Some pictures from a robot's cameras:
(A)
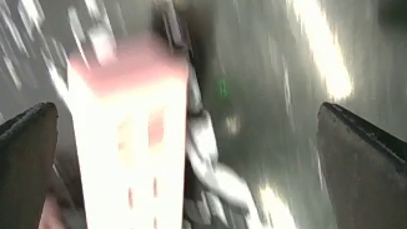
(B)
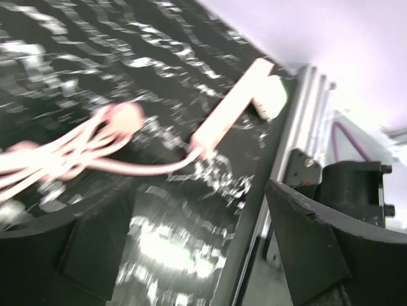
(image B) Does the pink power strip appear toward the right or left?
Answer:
left
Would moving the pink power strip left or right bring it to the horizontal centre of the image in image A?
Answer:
right
